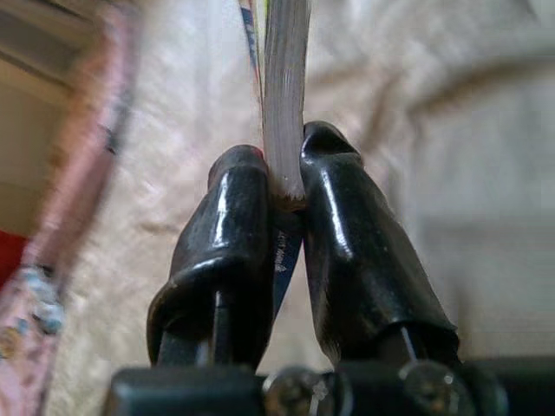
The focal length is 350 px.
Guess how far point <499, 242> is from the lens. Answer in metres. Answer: 0.214 metres
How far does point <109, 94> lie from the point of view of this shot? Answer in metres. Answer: 0.960 metres
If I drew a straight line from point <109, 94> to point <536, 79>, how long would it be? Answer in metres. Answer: 0.995 metres
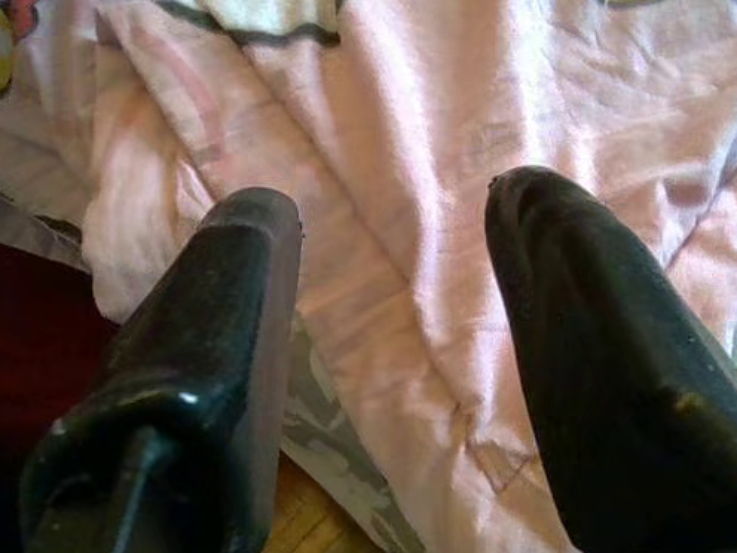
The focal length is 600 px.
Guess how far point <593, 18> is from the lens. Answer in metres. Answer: 0.291 metres
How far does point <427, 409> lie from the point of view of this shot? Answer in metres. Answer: 0.245 metres
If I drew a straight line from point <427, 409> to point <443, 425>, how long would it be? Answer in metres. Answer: 0.010 metres
